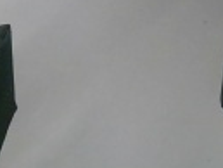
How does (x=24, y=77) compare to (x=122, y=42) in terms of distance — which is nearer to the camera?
(x=24, y=77)

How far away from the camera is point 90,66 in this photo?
8.41 inches

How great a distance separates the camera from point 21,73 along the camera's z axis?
0.20 m

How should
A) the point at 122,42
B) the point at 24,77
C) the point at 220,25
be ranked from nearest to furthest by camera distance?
the point at 24,77 → the point at 122,42 → the point at 220,25

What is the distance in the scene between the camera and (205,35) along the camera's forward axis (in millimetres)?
257

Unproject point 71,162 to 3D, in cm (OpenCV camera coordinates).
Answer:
(-2.0, 3.7, 18.6)

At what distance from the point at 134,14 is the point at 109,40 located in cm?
2.9

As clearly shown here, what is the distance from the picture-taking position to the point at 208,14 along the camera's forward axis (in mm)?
267

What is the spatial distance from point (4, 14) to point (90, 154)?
92 millimetres

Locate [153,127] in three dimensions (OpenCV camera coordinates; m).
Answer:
(0.022, 0.023, 0.210)

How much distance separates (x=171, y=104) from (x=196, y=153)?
0.03 metres

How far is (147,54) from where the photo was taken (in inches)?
9.13

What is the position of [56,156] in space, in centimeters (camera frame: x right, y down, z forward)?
(-2.7, 3.5, 18.4)

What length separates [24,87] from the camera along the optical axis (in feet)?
0.64

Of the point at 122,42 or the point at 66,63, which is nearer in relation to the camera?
the point at 66,63

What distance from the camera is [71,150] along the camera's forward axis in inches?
7.41

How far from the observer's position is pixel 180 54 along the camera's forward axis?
241 mm

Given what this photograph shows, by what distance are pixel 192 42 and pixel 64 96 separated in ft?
0.32

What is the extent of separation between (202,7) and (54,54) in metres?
0.12

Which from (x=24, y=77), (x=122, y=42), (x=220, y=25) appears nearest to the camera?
(x=24, y=77)

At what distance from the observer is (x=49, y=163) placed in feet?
0.59
